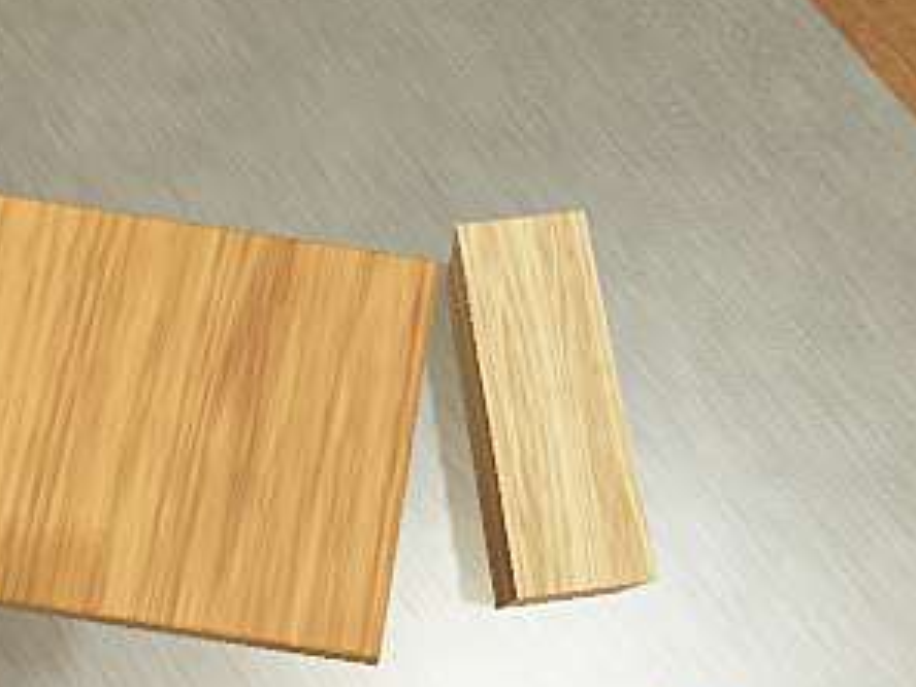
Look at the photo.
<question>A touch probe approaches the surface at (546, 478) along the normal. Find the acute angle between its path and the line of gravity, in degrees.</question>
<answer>0</answer>
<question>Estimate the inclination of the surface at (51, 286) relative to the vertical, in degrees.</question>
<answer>90</answer>
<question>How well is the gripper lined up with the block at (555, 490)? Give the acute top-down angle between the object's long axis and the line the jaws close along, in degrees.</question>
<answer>84</answer>
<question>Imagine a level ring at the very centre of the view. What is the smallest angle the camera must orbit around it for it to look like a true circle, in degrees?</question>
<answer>20</answer>
